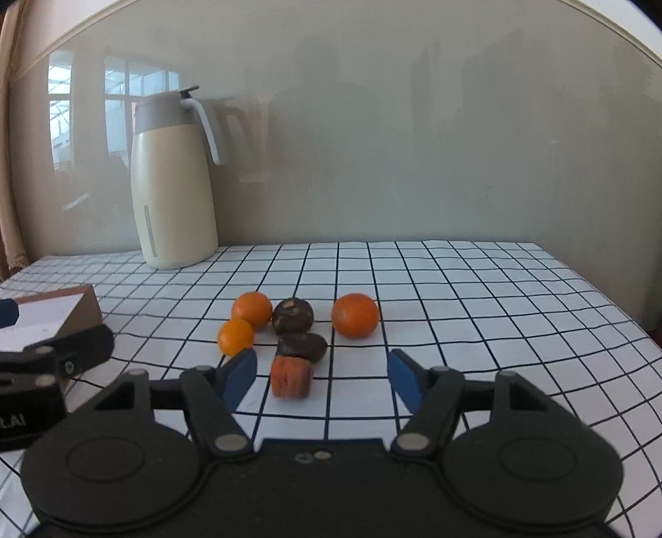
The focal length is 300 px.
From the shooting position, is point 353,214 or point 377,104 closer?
point 377,104

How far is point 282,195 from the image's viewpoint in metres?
0.498

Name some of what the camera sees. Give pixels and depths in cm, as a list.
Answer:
- fruit (289, 327): 27.2 cm
- checked tablecloth (455, 298): 33.1 cm

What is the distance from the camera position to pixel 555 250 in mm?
495

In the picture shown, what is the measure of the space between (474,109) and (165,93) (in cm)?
48.6

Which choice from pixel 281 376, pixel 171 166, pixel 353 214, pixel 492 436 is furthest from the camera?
pixel 353 214

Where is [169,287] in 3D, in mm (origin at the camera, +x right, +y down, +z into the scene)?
(-211, 11, 384)

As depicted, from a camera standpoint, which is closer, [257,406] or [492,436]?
[492,436]

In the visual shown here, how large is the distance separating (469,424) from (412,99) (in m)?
0.460

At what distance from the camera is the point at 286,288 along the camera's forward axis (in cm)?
37.1

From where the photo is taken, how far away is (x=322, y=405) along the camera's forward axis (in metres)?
0.206

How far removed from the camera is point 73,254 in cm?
57.4

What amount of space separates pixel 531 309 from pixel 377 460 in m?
0.333

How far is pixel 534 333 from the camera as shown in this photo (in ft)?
0.836

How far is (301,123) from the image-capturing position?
0.447 metres

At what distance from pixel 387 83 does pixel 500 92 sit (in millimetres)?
203

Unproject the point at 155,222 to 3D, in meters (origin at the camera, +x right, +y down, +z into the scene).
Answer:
(-0.248, -0.086, 0.400)

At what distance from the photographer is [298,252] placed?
47.9 cm
